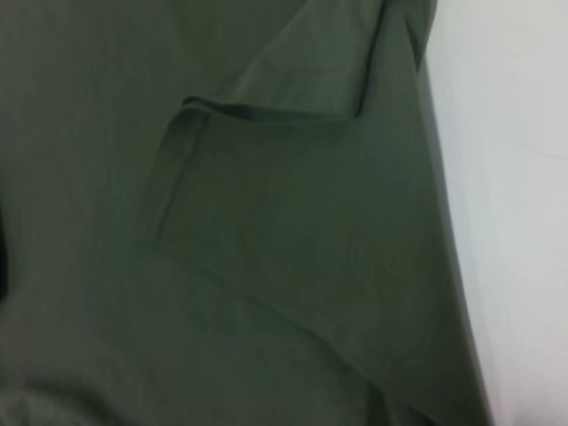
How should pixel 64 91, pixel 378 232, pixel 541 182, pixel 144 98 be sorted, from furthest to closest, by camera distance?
pixel 64 91 → pixel 144 98 → pixel 378 232 → pixel 541 182

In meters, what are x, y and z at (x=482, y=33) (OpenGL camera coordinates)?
(0.076, 0.071, -0.214)

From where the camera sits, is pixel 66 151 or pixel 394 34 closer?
pixel 394 34

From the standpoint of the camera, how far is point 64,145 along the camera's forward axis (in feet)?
1.181

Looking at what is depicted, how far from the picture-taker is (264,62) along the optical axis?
0.880 feet

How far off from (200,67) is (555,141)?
186mm

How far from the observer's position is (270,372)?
0.795 feet

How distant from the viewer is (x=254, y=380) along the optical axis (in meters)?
0.247

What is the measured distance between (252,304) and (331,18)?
0.136 m

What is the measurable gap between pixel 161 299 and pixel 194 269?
0.089 feet

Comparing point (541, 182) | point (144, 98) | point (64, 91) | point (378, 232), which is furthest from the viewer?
point (64, 91)

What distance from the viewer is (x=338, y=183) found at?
9.30 inches

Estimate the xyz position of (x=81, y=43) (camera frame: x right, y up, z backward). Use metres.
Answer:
(-0.141, 0.116, -0.367)

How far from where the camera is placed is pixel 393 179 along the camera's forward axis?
222mm

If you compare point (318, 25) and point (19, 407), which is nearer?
point (318, 25)

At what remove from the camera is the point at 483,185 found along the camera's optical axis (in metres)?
0.203

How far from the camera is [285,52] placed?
0.852ft

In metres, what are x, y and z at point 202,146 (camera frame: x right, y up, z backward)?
(-0.046, 0.036, -0.287)

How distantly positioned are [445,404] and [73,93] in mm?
301

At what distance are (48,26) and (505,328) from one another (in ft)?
1.209

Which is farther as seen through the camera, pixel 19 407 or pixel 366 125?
pixel 19 407

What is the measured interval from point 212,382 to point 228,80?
0.153 meters

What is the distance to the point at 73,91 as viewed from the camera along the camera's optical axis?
14.31 inches
